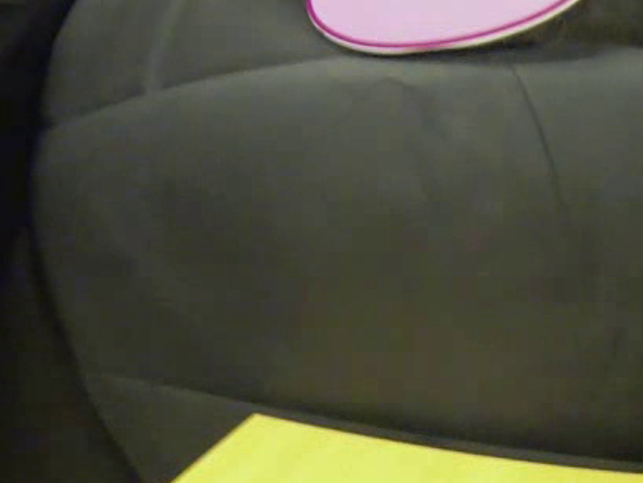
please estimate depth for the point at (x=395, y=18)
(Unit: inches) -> 13.9 in
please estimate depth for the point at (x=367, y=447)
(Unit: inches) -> 14.5 in
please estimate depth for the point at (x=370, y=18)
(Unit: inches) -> 14.3 in
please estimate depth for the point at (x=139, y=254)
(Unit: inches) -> 21.8 in
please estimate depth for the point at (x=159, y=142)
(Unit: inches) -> 20.1 in
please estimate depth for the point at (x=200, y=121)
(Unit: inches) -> 18.6 in
